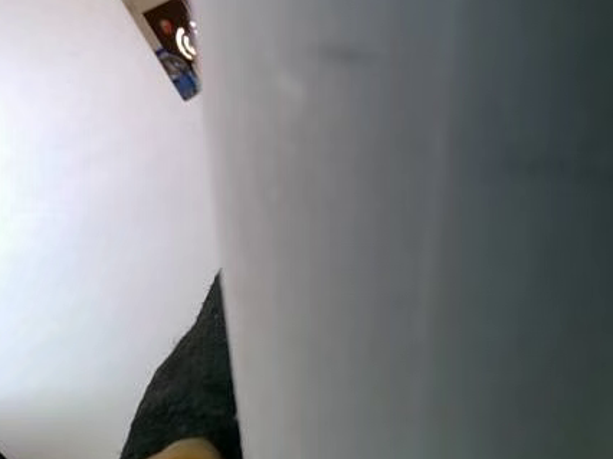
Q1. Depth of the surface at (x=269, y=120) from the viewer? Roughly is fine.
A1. 50 mm.

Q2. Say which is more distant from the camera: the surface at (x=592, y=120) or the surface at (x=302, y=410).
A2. The surface at (x=302, y=410).

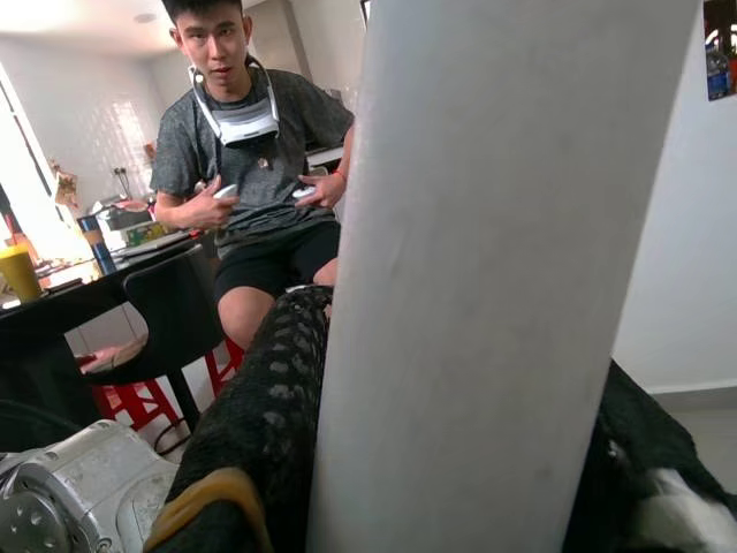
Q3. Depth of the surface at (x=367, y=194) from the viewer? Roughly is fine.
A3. 56 mm.

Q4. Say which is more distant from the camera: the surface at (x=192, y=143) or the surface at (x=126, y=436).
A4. The surface at (x=192, y=143).

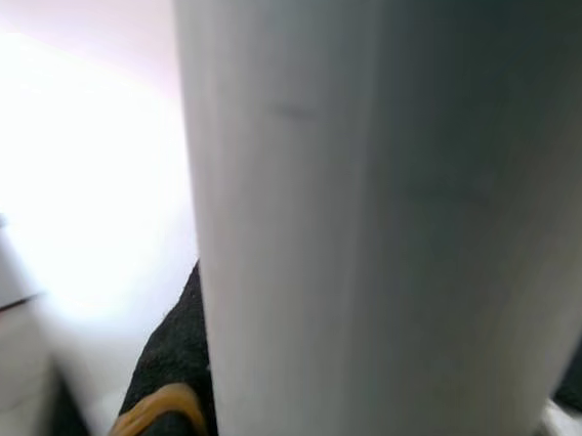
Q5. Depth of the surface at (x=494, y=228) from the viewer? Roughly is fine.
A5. 39 mm.

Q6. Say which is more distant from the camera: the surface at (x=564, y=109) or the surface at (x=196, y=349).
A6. The surface at (x=196, y=349).

